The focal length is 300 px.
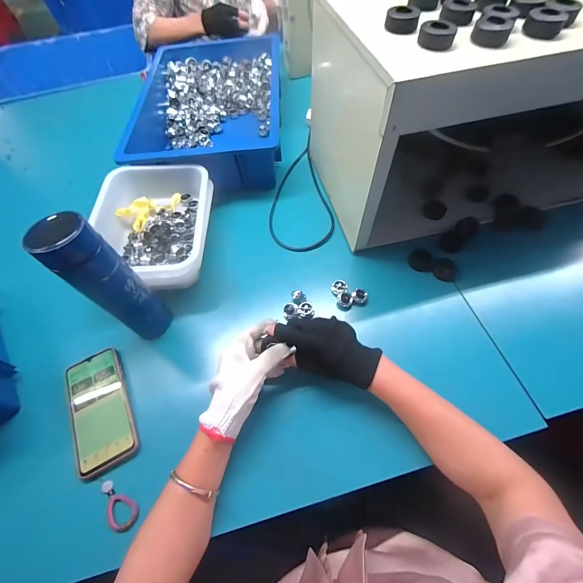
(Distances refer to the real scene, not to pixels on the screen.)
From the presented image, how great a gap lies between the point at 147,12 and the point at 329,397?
1347 mm

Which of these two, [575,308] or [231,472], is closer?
[231,472]

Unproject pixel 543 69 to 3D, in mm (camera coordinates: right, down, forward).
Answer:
(282, -248, 333)

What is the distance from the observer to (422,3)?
1.249 ft

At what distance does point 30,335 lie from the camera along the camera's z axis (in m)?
0.591

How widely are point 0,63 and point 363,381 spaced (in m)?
1.780

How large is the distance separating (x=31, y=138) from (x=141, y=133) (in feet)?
1.495

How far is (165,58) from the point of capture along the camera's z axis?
79.1 cm

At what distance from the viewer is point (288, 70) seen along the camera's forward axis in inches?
34.98

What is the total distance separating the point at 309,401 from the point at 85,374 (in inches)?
14.14

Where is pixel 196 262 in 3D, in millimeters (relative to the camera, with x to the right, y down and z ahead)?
(-155, -47, 486)

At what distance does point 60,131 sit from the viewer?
3.274 feet

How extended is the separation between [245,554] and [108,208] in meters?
0.693

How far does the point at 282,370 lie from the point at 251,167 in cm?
40.5

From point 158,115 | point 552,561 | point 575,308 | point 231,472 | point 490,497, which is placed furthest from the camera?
point 158,115

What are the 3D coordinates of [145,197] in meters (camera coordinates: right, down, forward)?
(-0.289, -0.188, 0.592)

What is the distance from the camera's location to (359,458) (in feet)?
1.346

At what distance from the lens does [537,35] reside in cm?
33.7

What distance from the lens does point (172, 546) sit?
325 millimetres

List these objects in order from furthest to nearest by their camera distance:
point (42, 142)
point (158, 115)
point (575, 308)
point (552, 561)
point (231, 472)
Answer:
point (42, 142)
point (158, 115)
point (575, 308)
point (231, 472)
point (552, 561)

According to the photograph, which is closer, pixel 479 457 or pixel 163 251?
pixel 479 457

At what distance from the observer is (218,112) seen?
0.780 m
